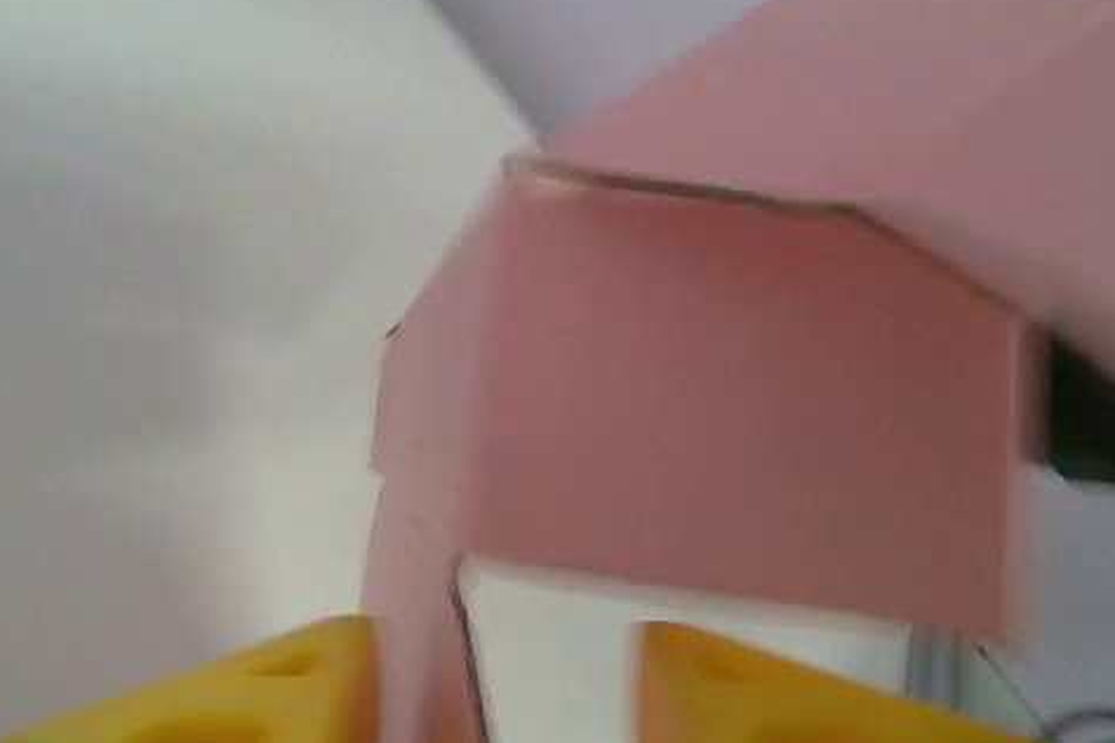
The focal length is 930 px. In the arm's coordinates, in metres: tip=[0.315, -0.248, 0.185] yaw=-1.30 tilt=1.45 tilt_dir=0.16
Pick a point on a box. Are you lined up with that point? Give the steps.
Box: at (753, 417)
Where the gripper would land if lowered vertically: (528, 664)
Gap right in the image: about -0.003 m
Gap up in the image: about 0.006 m
Image right, in the arm's axes = (cos(yaw), sin(yaw)) = (cos(-1.30), sin(-1.30)) = (0.267, -0.964)
Image up, in the arm's axes = (-sin(yaw), cos(yaw)) = (0.964, 0.267)
Move = gap right * image right + gap up * image up = -0.003 * (0.267, -0.964) + 0.006 * (0.964, 0.267) = (0.005, 0.004) m
Goal = tip + move = (0.315, -0.248) + (0.005, 0.004) = (0.320, -0.244) m
Length of the move = sqrt(0.005^2 + 0.004^2) = 0.006 m
Lined up (within 0.02 m)? 0.006 < 0.02, so yes
